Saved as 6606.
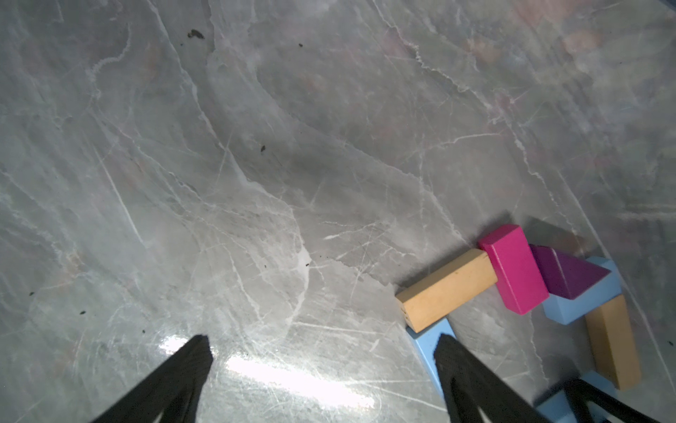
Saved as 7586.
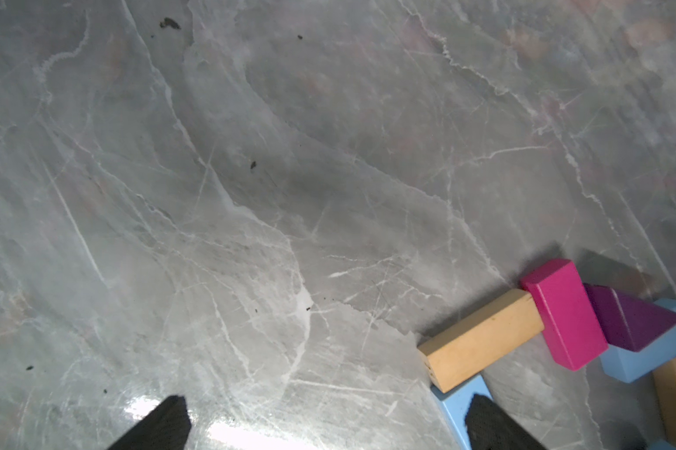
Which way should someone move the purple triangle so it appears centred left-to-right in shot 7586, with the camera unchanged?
left
